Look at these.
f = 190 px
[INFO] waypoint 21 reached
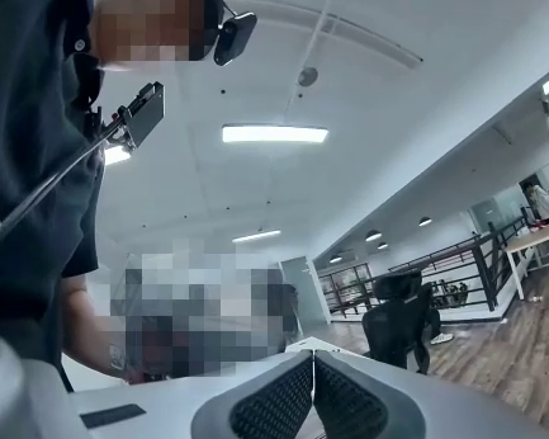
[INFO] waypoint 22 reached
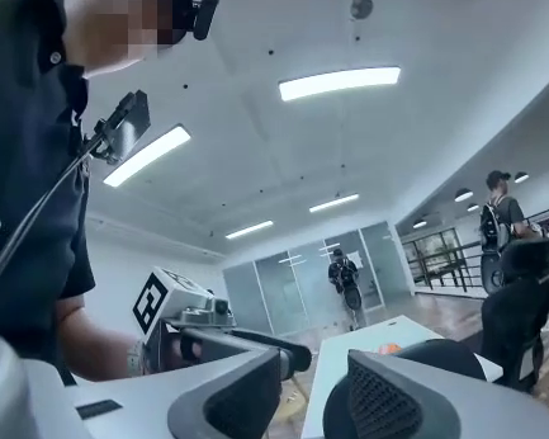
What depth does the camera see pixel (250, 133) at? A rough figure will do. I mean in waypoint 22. 3.1 m.
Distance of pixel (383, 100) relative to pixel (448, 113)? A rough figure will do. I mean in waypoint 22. The distance is about 1.0 m.
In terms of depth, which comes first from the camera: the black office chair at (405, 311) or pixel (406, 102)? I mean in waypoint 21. The black office chair at (405, 311).
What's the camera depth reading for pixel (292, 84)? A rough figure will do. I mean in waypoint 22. Depth: 1.6 m.
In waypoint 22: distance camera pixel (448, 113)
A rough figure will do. That's 2.1 m.
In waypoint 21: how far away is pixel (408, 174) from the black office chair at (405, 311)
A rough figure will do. They're about 2.3 m apart.
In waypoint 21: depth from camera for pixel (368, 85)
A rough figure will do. It's 2.4 m away.
